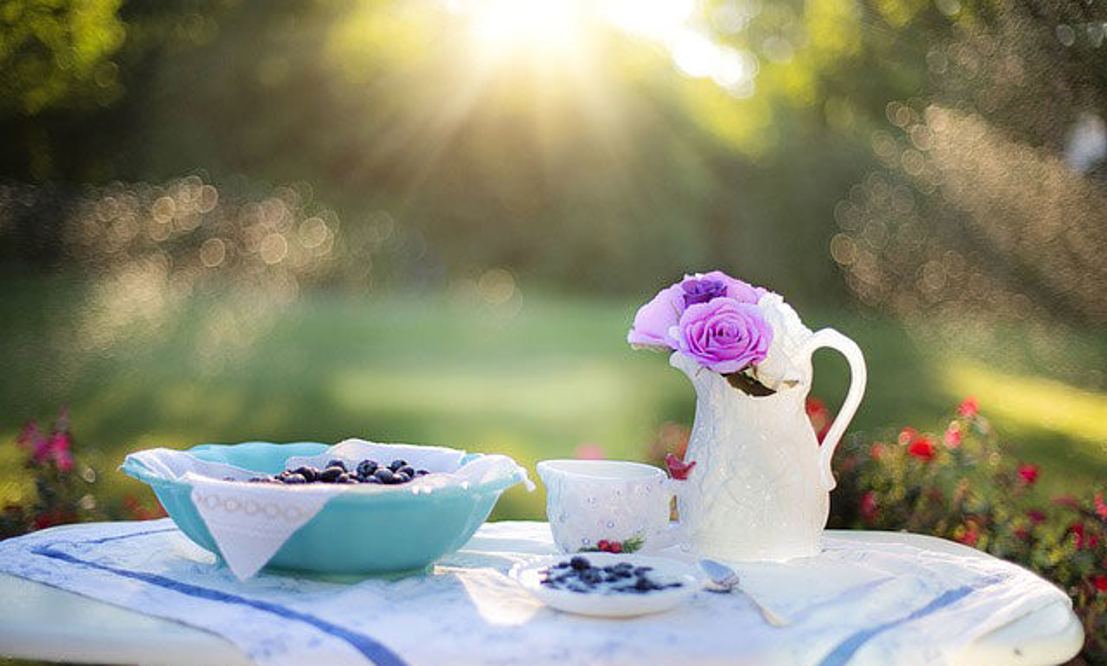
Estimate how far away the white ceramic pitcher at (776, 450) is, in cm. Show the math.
Edges: (814, 332), (813, 555)
Actual size across the line of sight ≈ 26.2 cm
Size in pixels = √((814 − 813)² + (555 − 332)²) = 223 px
Focal length ≈ 1180 px
Depth = focal length × actual size ÷ size in pixels = 1180 × 26.2 ÷ 223 = 138.6 cm
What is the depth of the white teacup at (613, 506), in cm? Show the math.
Edges: (545, 499), (673, 499)
Actual size across the line of sight ≈ 14.8 cm
Size in pixels = 673 − 545 = 128 px
Depth = focal length × actual size ÷ size in pixels = 1180 × 14.8 ÷ 128 = 136.4 cm
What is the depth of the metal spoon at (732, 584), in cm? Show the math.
Edges: (698, 570), (782, 618)
Actual size across the line of sight ≈ 10.2 cm
Size in pixels = √((782 − 698)² + (618 − 570)²) = 97 px
Depth = focal length × actual size ÷ size in pixels = 1180 × 10.2 ÷ 97 = 124.1 cm
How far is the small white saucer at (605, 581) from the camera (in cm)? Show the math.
Edges: (518, 585), (702, 585)
Actual size across the line of sight ≈ 17.6 cm
Size in pixels = 702 − 518 = 184 px
Depth = focal length × actual size ÷ size in pixels = 1180 × 17.6 ÷ 184 = 112.9 cm
